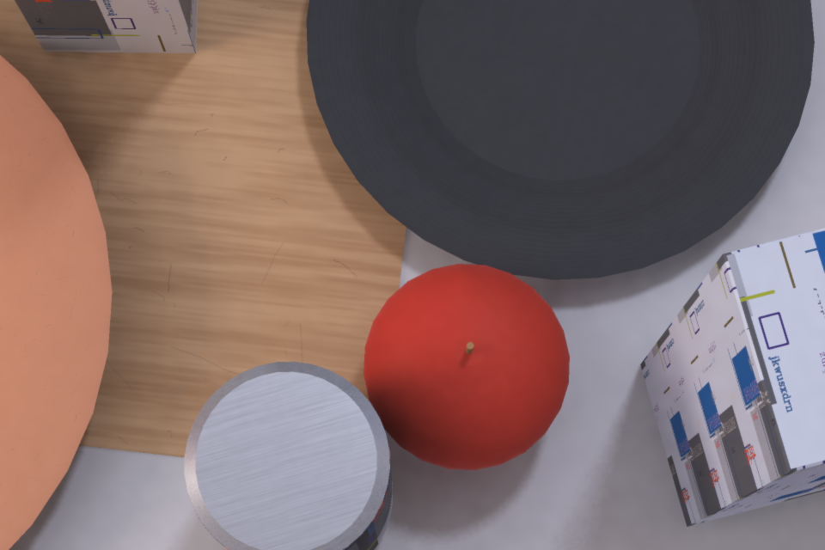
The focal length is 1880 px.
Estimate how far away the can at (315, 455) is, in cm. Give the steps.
Physical span: about 6.5 cm
Endpoints: (185, 455), (389, 455)
Apparent span = 389 - 185 = 204 px
Distance = focal length * physical span / apparent span = 1880 * 6.5 / 204 = 59.9 cm
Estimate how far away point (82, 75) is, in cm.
75.4
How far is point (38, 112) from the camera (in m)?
0.73
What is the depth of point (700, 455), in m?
0.65
